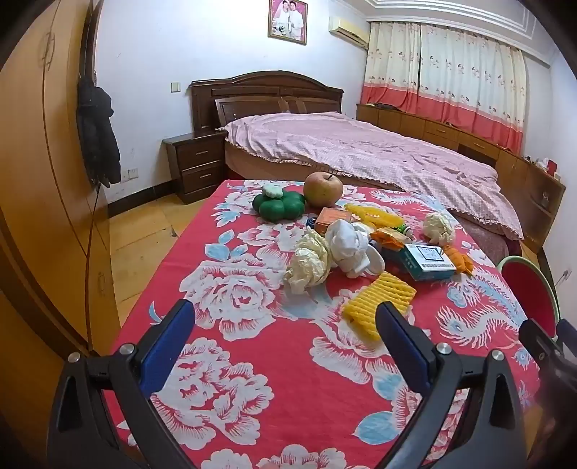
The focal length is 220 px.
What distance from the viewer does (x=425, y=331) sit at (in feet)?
0.64

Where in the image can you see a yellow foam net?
(377, 301)

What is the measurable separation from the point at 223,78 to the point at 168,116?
0.62 meters

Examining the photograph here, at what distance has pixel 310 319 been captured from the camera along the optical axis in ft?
0.73

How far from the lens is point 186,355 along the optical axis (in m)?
0.18

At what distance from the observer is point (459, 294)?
0.23 m

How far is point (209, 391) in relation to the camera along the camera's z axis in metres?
0.15

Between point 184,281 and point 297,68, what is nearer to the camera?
point 184,281

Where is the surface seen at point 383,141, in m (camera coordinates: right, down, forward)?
(0.782, -0.776, 1.527)

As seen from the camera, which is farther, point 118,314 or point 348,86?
point 348,86

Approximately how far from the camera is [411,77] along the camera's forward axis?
7.394 ft

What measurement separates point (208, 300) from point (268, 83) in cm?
233.0

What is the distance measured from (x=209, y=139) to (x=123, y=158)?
767mm

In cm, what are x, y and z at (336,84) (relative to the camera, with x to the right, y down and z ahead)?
(71.4, -217.1, 251.0)

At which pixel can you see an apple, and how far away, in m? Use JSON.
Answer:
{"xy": [323, 188], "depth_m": 0.383}

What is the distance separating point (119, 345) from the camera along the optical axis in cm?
17.1

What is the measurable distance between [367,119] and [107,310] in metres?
3.73

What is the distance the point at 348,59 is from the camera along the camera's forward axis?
2.40 m

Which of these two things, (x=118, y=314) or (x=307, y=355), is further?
(x=118, y=314)
